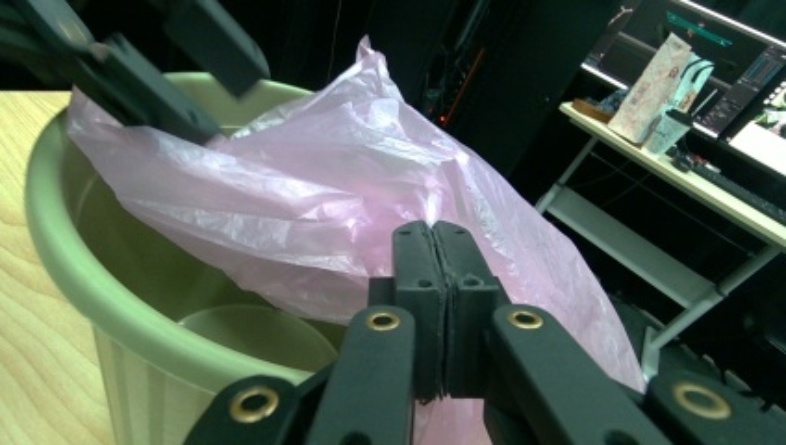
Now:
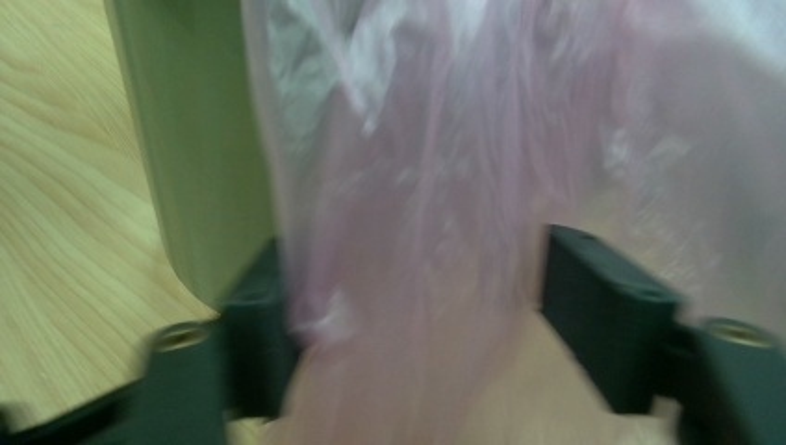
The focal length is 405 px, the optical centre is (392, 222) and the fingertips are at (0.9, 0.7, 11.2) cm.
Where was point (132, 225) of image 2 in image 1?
[87, 402]
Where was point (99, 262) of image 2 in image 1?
out of view
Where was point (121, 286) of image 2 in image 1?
out of view
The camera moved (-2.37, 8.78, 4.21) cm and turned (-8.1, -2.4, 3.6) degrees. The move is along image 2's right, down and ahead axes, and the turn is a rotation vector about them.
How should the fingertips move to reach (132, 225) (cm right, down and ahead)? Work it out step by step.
Same point in image 1: (87, 402)
Lens distortion: small
Corrected for the turn = (87, 402) rotated by (8.1, 2.4, -3.6) degrees = (137, 350)
Disparity in y = 350 − 225 = 125 px
Pixels from centre = 350 − 222 = 128 px
Depth = (focal length × move down − pixels from centre × move ahead) ÷ disparity = (405 × 8.78 − 128 × 4.21) ÷ 125 = (3555.9 − 538.88) ÷ 125 = 3017.02 ÷ 125 = 24.1 cm
Right of the camera ≈ -15.6 cm
Down from the camera ≈ 0.2 cm
From the fingertips = (right, down, depth) − fingertips = (-15.6, 0.2, 24.1) − (0.9, 0.7, 11.2) = (-16.5, -0.5, 12.9) cm
Between the fingers? no
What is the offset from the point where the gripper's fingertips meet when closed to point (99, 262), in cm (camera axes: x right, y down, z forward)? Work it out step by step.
Same point in image 1: out of view, so can't triangulate
Estimated depth ≈ 21.4 cm
Right of the camera ≈ -15.7 cm
Down from the camera ≈ 2.1 cm
From the fingertips = (right, down, depth) − fingertips = (-15.7, 2.1, 21.4) − (0.9, 0.7, 11.2) = (-16.6, 1.4, 10.2) cm
Between the fingers? no
